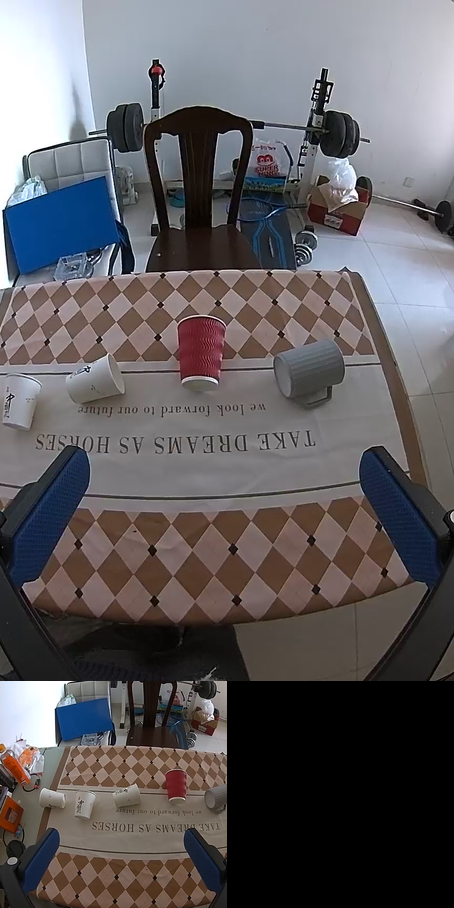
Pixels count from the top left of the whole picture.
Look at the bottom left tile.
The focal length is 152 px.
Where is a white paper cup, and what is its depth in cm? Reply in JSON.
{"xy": [127, 795], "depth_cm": 50.7}
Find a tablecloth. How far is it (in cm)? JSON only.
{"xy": [144, 839], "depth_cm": 48.0}
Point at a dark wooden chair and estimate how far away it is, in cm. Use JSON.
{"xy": [152, 716], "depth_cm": 124.8}
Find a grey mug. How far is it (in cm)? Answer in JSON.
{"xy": [218, 797], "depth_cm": 47.5}
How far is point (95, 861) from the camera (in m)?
0.44
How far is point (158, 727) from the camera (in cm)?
134.2
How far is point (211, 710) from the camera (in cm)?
165.0
